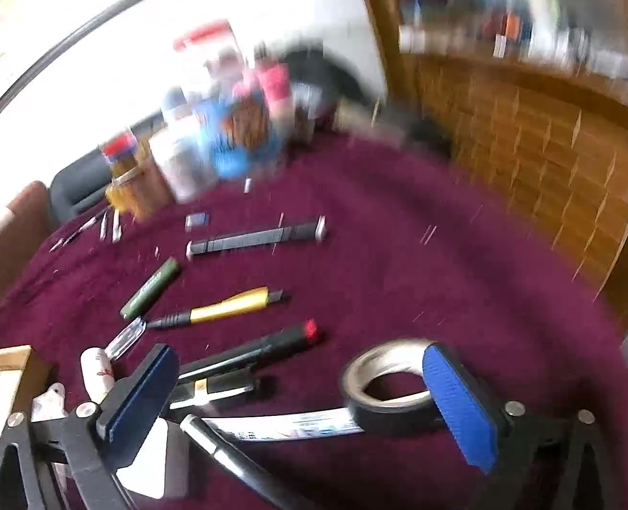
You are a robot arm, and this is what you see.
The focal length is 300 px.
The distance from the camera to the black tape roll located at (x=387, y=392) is 15.1 centimetres.
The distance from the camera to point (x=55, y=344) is 24.8 centimetres.
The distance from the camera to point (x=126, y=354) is 21.7 centimetres.
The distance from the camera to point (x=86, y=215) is 56.9 centimetres.
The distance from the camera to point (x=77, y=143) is 126.6 centimetres.
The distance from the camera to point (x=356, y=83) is 130.7 centimetres.
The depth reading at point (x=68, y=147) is 125.4 centimetres.
